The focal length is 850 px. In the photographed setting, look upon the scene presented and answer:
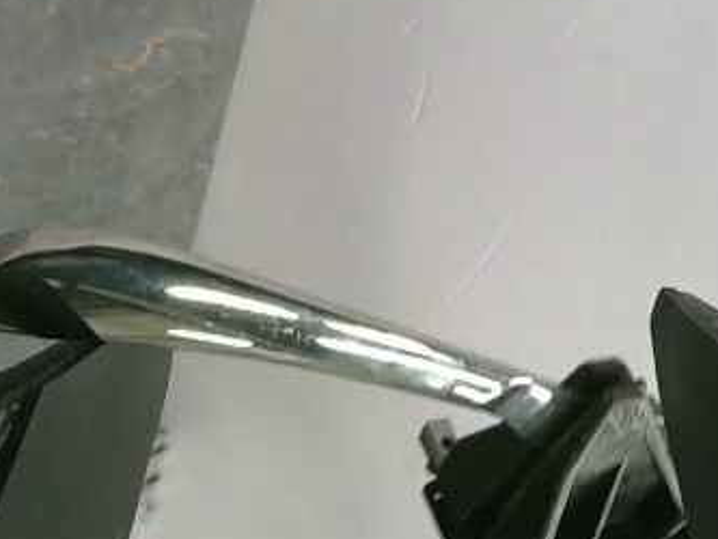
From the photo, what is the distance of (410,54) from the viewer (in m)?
0.777

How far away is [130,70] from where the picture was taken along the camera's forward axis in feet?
1.888

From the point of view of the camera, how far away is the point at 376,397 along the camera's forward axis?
79.2cm

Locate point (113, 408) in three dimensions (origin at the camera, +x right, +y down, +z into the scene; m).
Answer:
(-0.035, 0.020, 0.124)

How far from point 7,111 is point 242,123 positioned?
0.348 metres

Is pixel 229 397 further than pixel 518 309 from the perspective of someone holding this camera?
Yes

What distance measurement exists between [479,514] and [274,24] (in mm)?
631

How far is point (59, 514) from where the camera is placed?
107 millimetres

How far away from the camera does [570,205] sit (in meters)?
0.759

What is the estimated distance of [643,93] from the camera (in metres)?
0.746

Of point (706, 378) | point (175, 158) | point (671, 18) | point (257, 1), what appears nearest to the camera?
point (706, 378)

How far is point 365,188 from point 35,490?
0.693 metres

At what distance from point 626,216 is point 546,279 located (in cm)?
9.2

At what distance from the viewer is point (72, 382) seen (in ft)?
0.364

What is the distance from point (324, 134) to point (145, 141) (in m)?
0.206

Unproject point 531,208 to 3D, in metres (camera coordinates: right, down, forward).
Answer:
(0.158, -0.056, 0.765)

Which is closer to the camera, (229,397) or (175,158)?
(175,158)

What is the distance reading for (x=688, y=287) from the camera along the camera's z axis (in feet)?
2.427

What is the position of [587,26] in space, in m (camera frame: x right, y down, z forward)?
(0.210, -0.223, 0.753)

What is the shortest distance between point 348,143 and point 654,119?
0.281m

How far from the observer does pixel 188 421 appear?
2.736 ft

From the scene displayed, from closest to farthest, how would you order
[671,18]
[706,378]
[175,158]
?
[706,378]
[175,158]
[671,18]
